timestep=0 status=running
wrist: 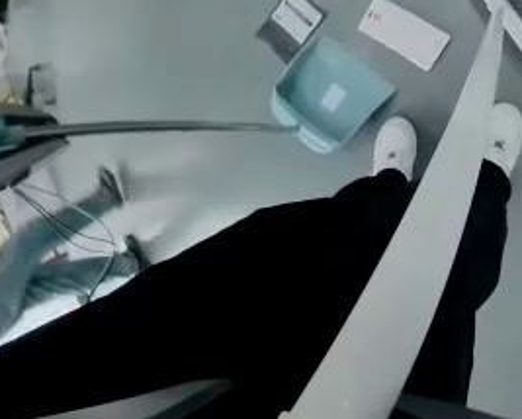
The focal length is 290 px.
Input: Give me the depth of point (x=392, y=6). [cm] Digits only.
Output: 60.0
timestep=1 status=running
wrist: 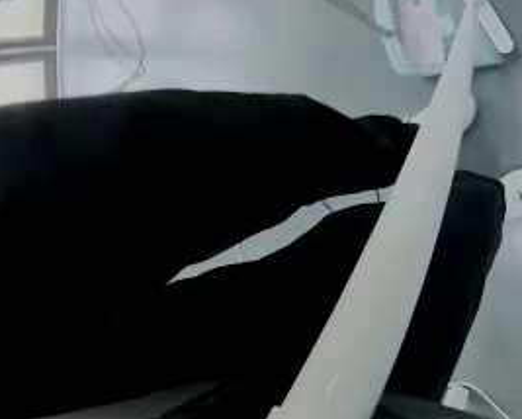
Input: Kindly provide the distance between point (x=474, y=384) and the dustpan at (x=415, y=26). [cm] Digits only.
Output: 105.5
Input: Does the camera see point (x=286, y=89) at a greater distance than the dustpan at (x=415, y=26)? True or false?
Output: true
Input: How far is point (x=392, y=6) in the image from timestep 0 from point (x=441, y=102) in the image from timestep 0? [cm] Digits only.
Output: 25.9
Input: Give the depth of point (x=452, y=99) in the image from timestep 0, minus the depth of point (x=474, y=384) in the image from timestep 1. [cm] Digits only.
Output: -11.0
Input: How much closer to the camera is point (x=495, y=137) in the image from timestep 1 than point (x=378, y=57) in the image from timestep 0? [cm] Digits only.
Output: 9.3
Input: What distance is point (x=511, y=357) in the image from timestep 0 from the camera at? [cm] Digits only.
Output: 65.1
